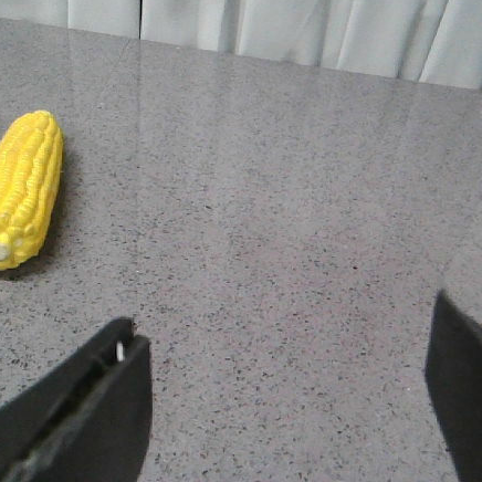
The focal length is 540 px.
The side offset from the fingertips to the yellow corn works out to 0.16 metres to the left.
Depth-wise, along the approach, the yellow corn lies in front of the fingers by 0.20 metres.
